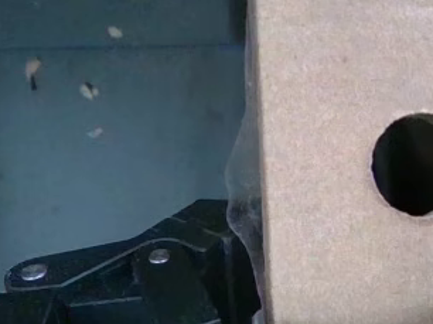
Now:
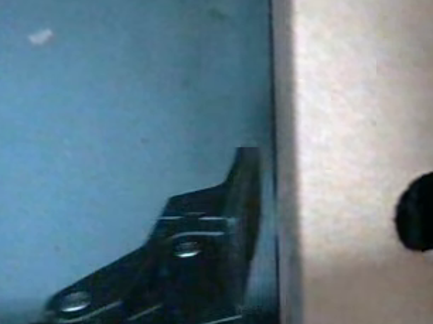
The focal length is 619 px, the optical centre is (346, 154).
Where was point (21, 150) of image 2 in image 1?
[80, 209]
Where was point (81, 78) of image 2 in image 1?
[120, 159]
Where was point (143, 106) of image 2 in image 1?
[162, 177]
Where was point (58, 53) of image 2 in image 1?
[106, 143]
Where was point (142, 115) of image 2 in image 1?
[161, 183]
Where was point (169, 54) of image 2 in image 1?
[180, 141]
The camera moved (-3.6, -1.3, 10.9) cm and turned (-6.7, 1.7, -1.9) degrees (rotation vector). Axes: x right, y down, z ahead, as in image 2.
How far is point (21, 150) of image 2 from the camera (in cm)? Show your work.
Match in image 1: (80, 209)
Lens distortion: small
With the camera's turn undone = (80, 209) rotated by (6.7, -1.7, 1.9) degrees = (58, 127)
Shift in x = 58 - 21 = 37 px
Pixels from centre = 58 - 346 = -288 px
Depth = (focal length × move right - pixels from centre × move ahead) / shift = (619 × (-3.6) - (-288) × 10.9) / 37 = (-2228.4 - (-3139.2)) / 37 = 910.8 / 37 = 24.6 cm
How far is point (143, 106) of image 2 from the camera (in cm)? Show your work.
Match in image 1: (162, 177)
Lens distortion: small
With the camera's turn undone = (162, 177) rotated by (6.7, -1.7, 1.9) degrees = (142, 98)
Shift in y = 98 - 106 = -8 px, too small to triangulate
Depth by eye ≈ 24.8 cm
